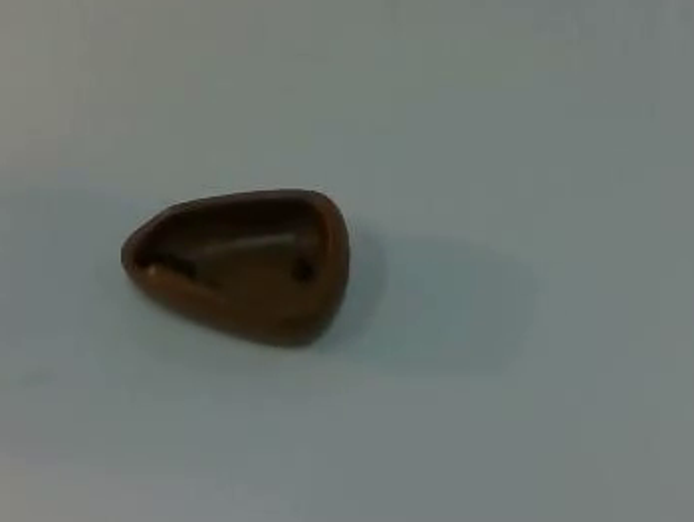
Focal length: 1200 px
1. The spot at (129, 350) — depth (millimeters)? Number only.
493
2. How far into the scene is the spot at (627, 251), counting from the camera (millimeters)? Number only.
533
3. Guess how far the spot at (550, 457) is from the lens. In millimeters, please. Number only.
455
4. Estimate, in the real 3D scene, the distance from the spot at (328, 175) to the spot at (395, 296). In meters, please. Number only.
0.08
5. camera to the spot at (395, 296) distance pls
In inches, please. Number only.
20
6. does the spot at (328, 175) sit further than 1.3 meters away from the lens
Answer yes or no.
no
